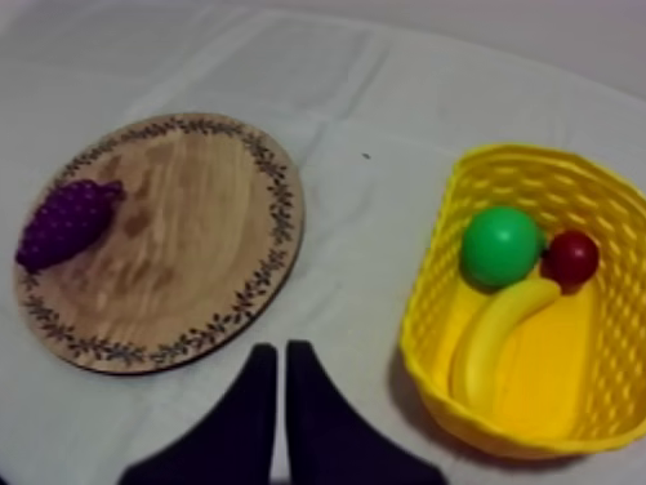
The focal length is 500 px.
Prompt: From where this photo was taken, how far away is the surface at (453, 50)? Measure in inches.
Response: 23.8

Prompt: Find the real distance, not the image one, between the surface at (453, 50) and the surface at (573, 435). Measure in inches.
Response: 19.0

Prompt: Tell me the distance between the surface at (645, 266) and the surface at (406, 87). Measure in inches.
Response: 13.5

